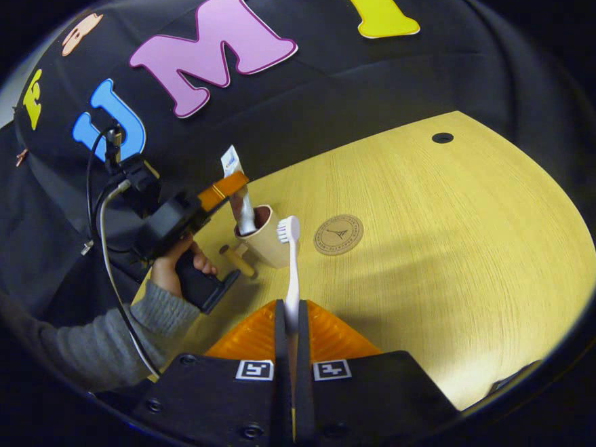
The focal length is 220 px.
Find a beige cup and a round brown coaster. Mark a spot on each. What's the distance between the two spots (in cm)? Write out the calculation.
Beige cup: at (266, 240), depth ≈ 30.9 cm
Round brown coaster: at (338, 234), depth ≈ 34.7 cm
Gap in the image plane ≈ 11.5 cm
Depth gap = 34.7 - 30.9 = 3.8 cm
Distance = sqrt(gap in the image plane^2 + depth gap^2) = sqrt(11.5^2 + 3.8^2) = 12.1 cm
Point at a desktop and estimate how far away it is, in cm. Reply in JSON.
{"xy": [457, 250], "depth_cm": 20.7}
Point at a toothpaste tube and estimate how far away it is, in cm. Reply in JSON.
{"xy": [243, 211], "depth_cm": 31.6}
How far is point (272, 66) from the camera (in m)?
0.406
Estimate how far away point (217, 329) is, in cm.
31.0
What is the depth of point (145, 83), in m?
0.395
